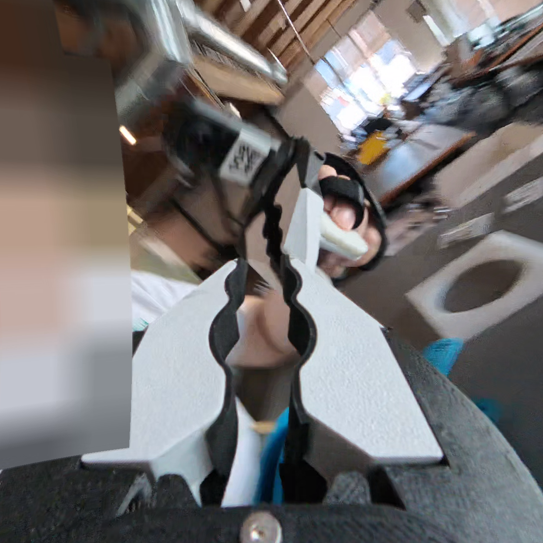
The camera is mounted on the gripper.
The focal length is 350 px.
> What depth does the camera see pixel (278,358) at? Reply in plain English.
Pixel (278,358) appears at a camera distance of 0.530 m.
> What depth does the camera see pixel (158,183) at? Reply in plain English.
Pixel (158,183) appears at a camera distance of 4.325 m.
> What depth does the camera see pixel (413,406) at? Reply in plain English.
Pixel (413,406) appears at a camera distance of 0.072 m.
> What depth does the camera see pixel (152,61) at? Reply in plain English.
Pixel (152,61) appears at a camera distance of 2.555 m.
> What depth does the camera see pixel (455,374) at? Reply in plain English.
Pixel (455,374) appears at a camera distance of 0.298 m.
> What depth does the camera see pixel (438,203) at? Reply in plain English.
Pixel (438,203) appears at a camera distance of 1.489 m.
